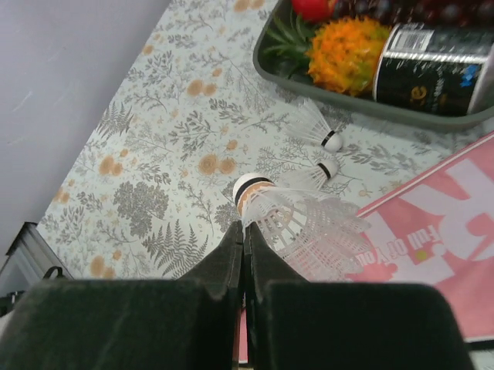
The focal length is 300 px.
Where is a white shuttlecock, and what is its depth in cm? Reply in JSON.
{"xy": [307, 125], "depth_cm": 42.5}
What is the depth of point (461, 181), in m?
0.34
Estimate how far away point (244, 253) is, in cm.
10.1
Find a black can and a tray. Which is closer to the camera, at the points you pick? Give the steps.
Black can: pixel (434, 69), depth ≈ 31.3 cm
Tray: pixel (301, 86), depth ≈ 42.0 cm
Compare the depths: 31.3 < 42.0
Closer: black can
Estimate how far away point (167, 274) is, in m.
0.51
